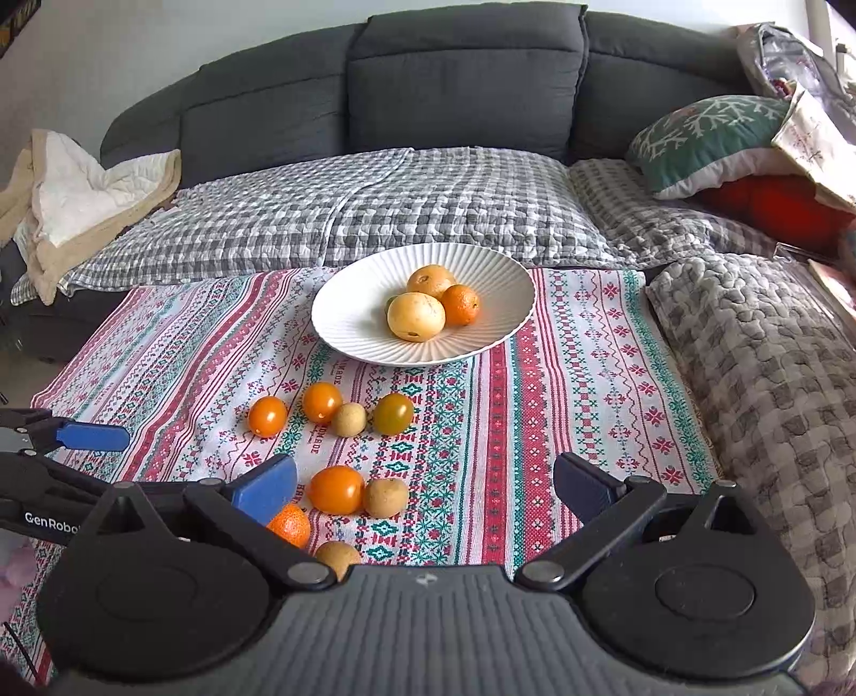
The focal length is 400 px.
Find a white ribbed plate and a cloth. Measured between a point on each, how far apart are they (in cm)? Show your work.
White ribbed plate: pixel (349, 317), depth ≈ 37.9 cm
Cloth: pixel (176, 368), depth ≈ 38.4 cm
Offset in the image plane ≈ 21.0 cm
Depth offset = 38.4 − 37.9 = 0.5 cm
Distance = √(offset in the image plane² + depth offset²) = √(21.0² + 0.5²) = 21.0 cm
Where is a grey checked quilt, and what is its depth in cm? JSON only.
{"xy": [334, 211], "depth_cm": 51.3}
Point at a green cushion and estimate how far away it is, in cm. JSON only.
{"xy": [715, 141], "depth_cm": 35.7}
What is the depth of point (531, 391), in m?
0.299
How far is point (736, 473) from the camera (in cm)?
21.5
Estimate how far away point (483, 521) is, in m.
0.230
